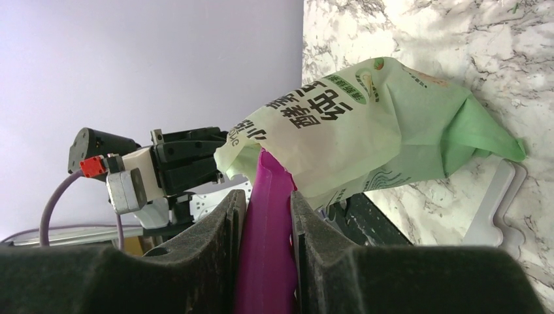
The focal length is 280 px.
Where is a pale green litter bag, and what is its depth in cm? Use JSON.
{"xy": [379, 127], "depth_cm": 21.8}
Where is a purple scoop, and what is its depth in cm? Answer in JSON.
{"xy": [266, 280], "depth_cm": 9.0}
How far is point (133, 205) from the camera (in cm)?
28.8
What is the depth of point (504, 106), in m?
0.247
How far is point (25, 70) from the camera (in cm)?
67.2
